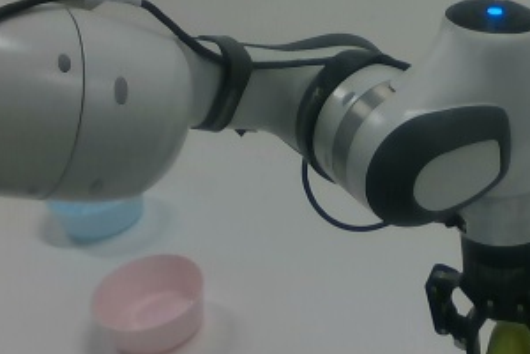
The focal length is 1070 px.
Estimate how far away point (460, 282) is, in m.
0.89
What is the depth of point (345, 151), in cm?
72.7
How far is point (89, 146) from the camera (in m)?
0.56
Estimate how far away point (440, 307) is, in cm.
91.0
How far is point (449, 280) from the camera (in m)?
0.90
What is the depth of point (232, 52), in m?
0.74
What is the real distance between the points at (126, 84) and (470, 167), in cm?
25.3
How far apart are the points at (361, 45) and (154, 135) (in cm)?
25.4
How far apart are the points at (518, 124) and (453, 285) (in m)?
0.20
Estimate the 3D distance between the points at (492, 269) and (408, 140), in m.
0.18
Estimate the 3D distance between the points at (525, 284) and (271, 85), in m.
0.25
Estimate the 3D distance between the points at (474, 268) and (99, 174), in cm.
36.1
